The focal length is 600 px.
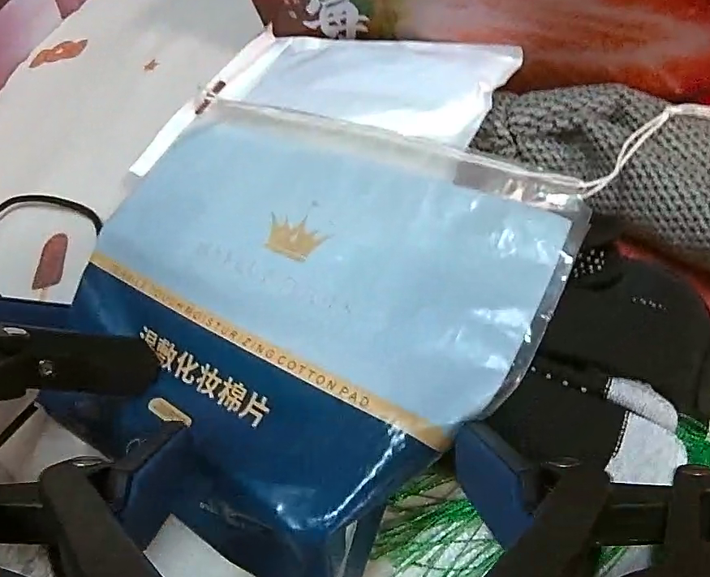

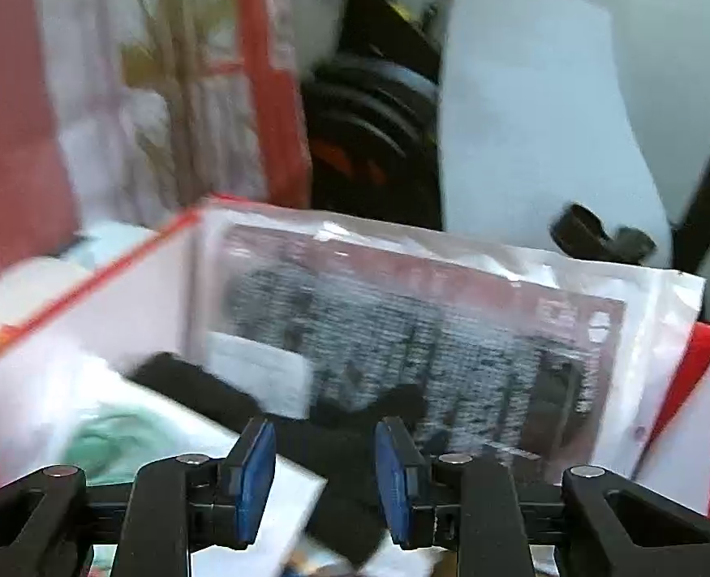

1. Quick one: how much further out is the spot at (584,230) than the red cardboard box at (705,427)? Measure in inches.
18.0 inches.
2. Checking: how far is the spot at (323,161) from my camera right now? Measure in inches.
39.9 inches.
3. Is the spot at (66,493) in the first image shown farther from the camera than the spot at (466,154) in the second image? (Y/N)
N.
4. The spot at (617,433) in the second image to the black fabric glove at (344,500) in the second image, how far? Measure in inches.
4.9 inches.
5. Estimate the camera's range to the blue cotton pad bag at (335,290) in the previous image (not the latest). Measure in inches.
7.5 inches.
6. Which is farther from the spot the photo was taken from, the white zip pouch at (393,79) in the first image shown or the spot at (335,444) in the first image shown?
The white zip pouch at (393,79) in the first image shown.
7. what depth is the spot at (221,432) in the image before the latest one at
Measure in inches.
7.0 inches.
